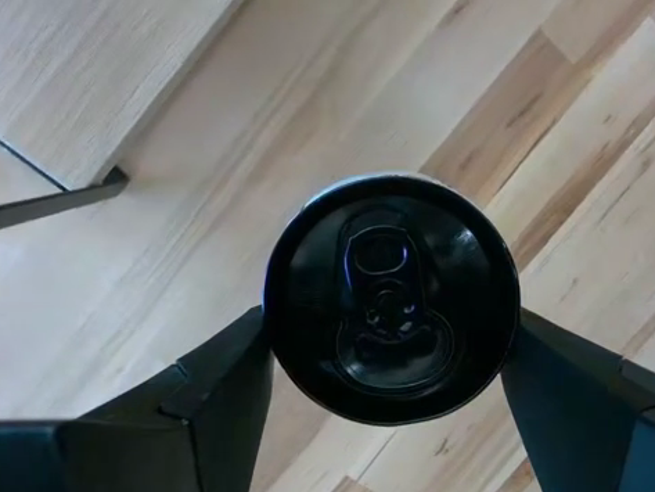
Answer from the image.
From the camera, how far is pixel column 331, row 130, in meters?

0.242

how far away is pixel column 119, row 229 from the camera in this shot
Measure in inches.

9.5

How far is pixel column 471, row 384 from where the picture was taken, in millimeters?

96

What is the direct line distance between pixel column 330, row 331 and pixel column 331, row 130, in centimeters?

16.6

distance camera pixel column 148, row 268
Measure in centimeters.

24.6

